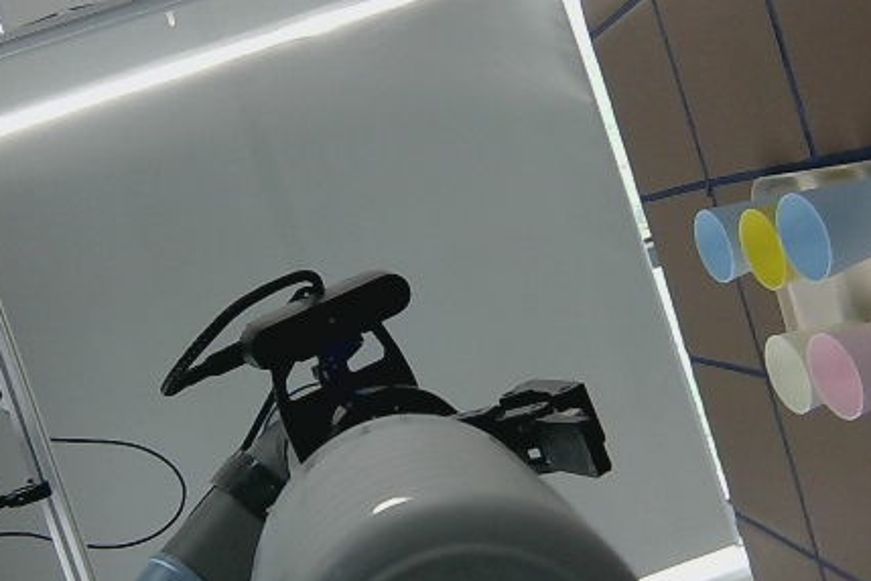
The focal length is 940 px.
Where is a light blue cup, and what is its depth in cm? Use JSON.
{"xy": [833, 226], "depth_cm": 74.5}
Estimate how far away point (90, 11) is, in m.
1.337
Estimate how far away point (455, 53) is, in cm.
250.7
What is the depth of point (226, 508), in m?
0.533
